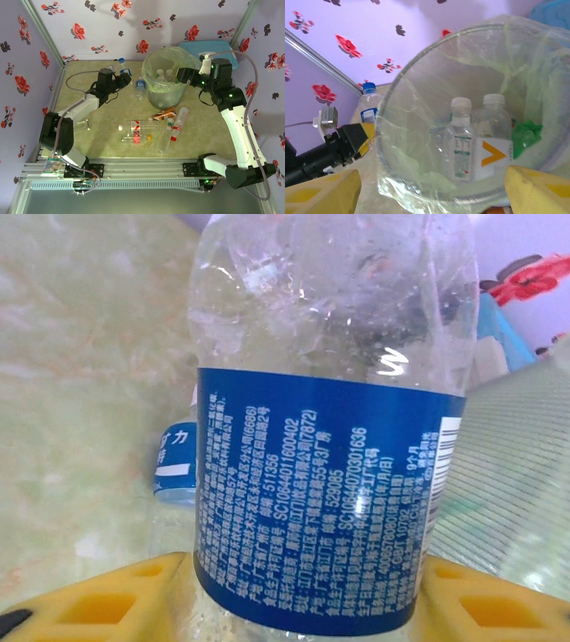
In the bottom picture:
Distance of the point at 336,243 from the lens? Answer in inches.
2.7 inches.
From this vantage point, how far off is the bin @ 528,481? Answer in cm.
15.1 centimeters.
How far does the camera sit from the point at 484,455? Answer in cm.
17.7 centimeters.
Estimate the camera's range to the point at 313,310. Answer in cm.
6.7 centimeters.
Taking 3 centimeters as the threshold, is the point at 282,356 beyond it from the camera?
Yep.
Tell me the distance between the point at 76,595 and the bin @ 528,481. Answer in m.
0.160 meters.
